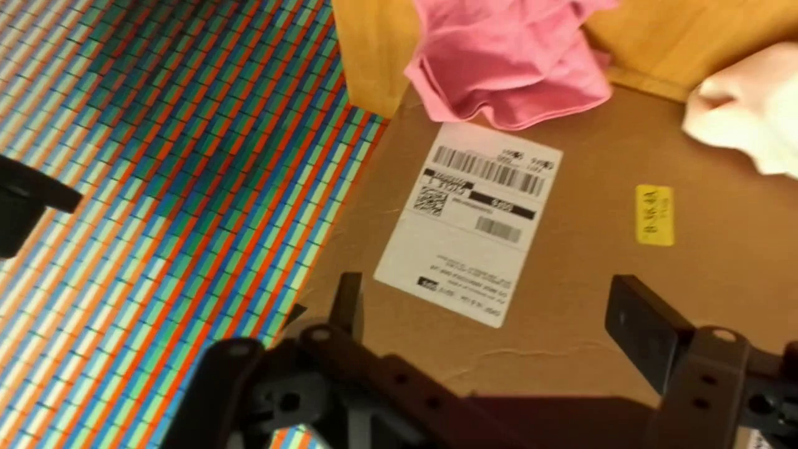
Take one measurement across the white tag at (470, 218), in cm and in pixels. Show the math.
Actual size: about 10.0 cm
Endpoints: (410, 196), (532, 241)
Size in pixels = sqrt((532 - 410)^2 + (241 - 196)^2) = 130 px
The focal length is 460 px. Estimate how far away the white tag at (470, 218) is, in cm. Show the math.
Depth = focal length * actual size / size in pixels = 460 * 10.0 / 130 = 35.4 cm
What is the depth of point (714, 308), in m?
0.323
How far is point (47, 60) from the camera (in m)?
1.045
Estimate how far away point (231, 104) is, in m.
1.004
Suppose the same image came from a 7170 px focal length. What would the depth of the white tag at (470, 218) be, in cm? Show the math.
Depth = focal length * actual size / size in pixels = 7170 * 10.0 / 130 = 551.5 cm
